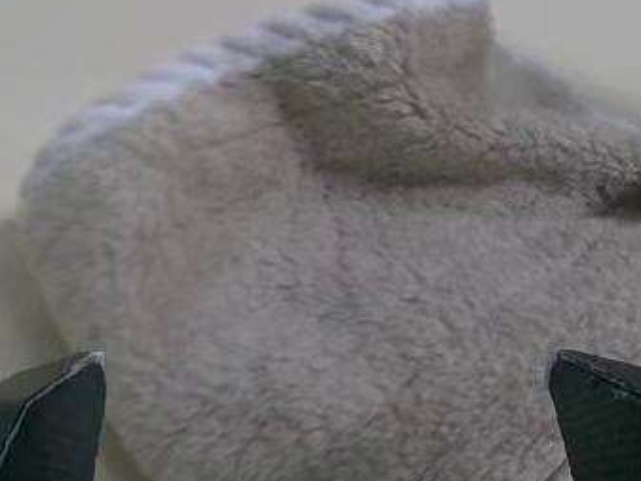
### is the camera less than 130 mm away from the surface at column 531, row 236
no

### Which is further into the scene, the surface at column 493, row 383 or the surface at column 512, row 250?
surface at column 512, row 250

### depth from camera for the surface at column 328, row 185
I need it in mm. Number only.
177

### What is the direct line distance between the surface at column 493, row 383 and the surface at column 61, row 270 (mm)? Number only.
84

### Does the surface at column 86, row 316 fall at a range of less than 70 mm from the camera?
no

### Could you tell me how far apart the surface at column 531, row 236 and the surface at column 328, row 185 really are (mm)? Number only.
47

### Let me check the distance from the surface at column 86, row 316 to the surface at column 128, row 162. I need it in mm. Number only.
31

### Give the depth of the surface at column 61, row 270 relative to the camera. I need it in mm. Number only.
140

